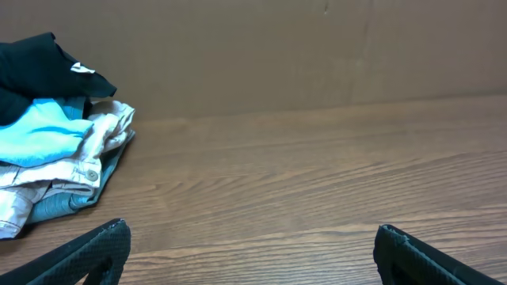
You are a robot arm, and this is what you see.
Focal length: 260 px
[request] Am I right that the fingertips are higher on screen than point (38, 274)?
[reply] yes
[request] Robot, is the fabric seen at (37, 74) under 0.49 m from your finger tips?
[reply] yes
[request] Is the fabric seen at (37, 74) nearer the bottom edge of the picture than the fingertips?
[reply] no
